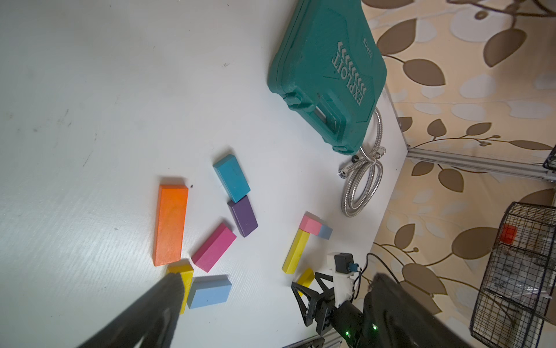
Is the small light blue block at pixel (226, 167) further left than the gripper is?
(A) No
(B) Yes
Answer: B
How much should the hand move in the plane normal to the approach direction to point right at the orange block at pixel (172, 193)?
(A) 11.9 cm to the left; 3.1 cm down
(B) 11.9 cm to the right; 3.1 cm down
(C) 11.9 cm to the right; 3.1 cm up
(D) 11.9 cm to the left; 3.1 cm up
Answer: A
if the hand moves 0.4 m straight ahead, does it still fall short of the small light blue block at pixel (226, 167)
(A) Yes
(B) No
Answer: B
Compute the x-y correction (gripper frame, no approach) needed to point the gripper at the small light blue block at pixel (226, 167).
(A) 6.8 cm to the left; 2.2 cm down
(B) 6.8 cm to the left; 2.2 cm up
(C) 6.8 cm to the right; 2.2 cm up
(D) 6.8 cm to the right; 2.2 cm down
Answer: A
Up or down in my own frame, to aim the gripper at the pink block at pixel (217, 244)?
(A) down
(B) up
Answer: A
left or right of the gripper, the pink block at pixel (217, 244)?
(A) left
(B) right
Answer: A
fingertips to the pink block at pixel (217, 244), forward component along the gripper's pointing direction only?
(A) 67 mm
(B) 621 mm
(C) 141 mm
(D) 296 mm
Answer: C
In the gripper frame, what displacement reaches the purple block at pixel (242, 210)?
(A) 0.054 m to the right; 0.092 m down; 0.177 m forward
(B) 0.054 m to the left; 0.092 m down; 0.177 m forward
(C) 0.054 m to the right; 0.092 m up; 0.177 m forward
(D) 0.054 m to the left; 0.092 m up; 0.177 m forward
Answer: B
